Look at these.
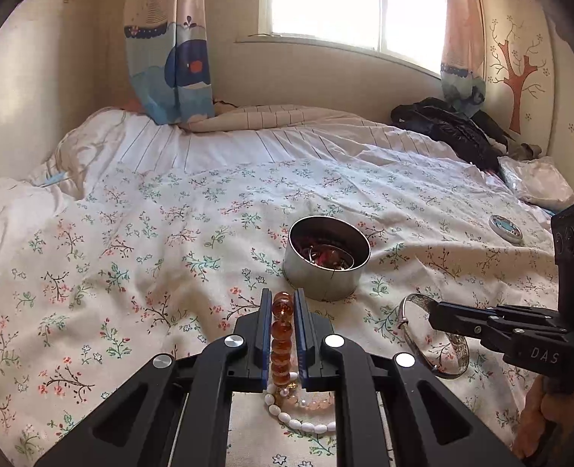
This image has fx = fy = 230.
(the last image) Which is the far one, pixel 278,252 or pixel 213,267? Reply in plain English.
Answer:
Pixel 278,252 is the farther one.
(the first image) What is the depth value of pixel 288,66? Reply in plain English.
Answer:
The depth is 89.1 centimetres.
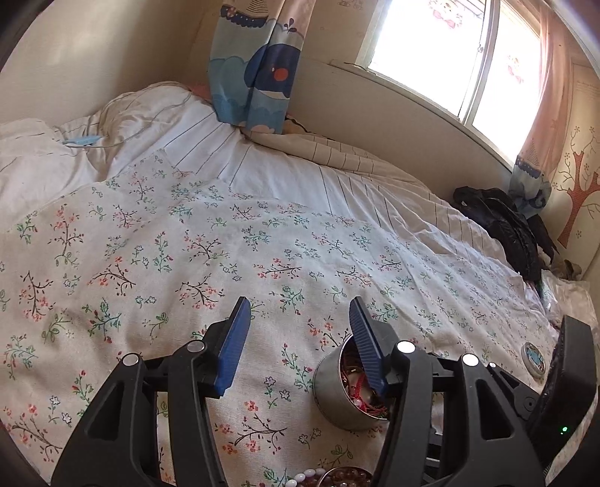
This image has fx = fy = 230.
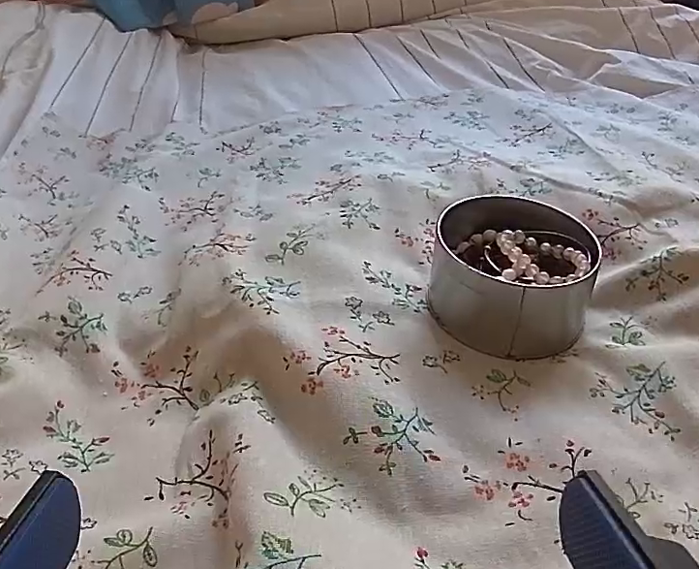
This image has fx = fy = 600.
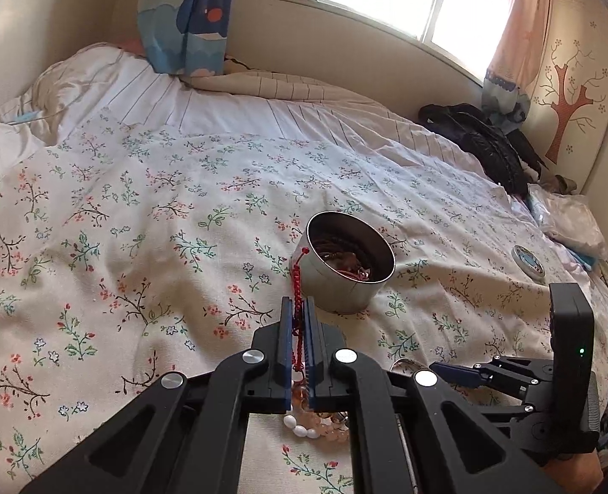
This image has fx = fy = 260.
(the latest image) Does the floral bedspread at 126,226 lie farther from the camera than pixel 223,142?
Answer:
no
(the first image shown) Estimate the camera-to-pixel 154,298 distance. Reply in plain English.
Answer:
Roughly 23.6 centimetres from the viewpoint.
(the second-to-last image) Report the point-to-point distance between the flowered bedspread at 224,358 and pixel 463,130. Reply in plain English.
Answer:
About 36.9 centimetres apart.
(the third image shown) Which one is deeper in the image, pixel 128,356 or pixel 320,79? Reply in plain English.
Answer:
The more distant is pixel 320,79.
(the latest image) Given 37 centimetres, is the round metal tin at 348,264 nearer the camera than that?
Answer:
yes
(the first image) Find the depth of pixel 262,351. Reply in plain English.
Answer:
Pixel 262,351 sits about 7.5 centimetres away.
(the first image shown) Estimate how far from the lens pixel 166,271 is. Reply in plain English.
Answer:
Approximately 25.2 centimetres.
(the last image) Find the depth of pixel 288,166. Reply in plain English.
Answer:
Pixel 288,166 sits about 42.9 centimetres away.
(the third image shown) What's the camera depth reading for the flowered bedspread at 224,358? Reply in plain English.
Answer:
The camera is 31.5 centimetres from the flowered bedspread at 224,358.
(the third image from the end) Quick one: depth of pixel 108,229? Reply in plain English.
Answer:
It's roughly 24.5 centimetres from the lens.
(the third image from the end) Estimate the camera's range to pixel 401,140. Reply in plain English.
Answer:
Somewhere near 90.6 centimetres.
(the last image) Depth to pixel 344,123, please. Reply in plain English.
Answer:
About 68.5 centimetres from the camera.
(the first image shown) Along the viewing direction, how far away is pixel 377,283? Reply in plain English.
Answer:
I'd say 27.3 centimetres.
